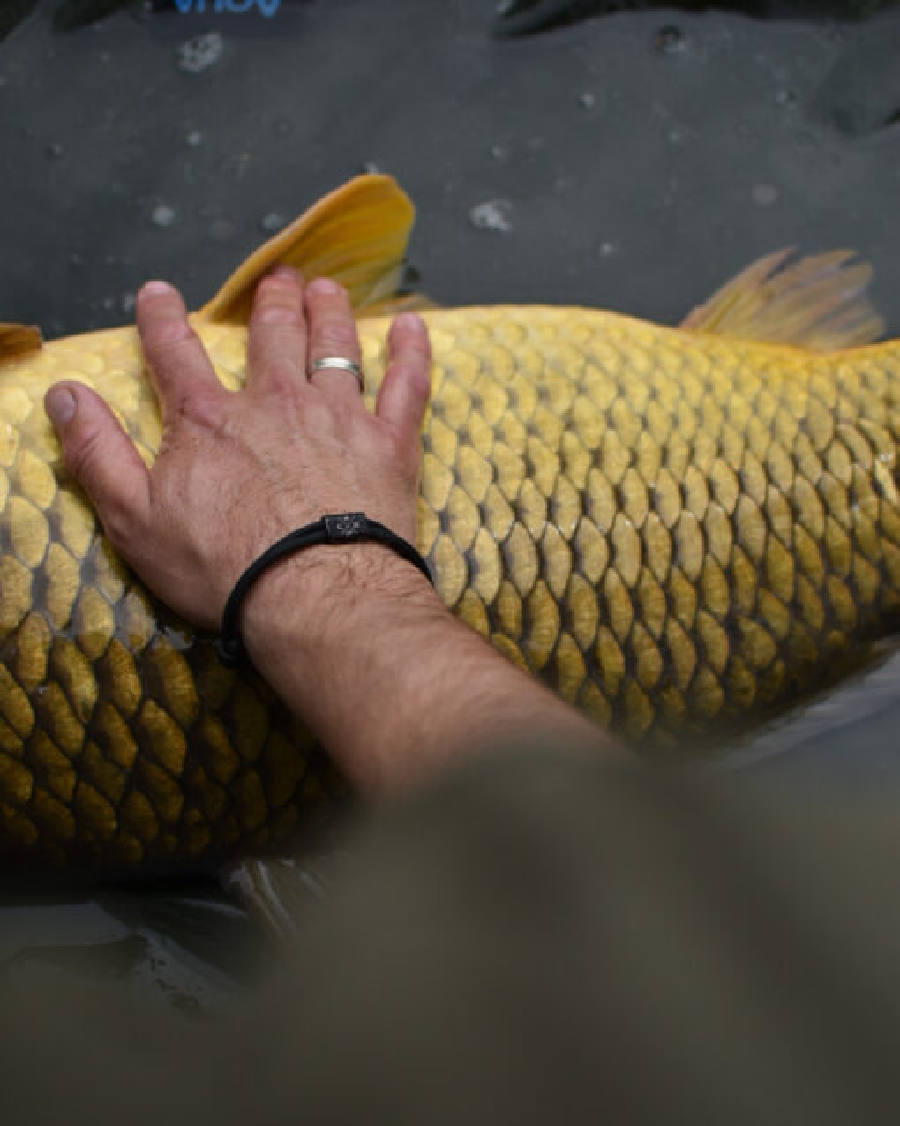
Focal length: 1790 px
How far do you reckon pixel (685, 855) is from the black bracelet at (297, 542) in cm? Return JSON.
=> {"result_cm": 28}
For this photo, is the black bracelet or pixel (618, 821) closer to the camera? Return JSON.
=> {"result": "pixel (618, 821)"}
Please report the distance between the lens and pixel (186, 390). (Unit: cm) Return JSON.
=> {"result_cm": 63}
how much behind pixel (685, 855) is pixel (895, 360)
(Unit: cm) Return JSON.
=> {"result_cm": 38}
Please give distance of pixel (895, 360) from pixel (186, 390). (Unit: cm) Return JSON.
=> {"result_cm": 29}
